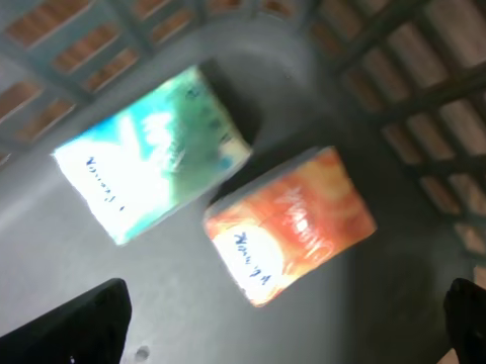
Which half of the frame is the worse place to drop a tool that must not touch the pale blue-green packet near (144, 162), left or right?
left
Scanning the photo bottom row first and moving up, which gets encountered later, the orange foil packet near (295, 217) or the pale blue-green packet near (144, 162)?
the pale blue-green packet
Suppose a tracker confused the two and placed the orange foil packet near (295, 217) at the pale blue-green packet near (144, 162)'s location. In the image, is its error toward the left or right?
left
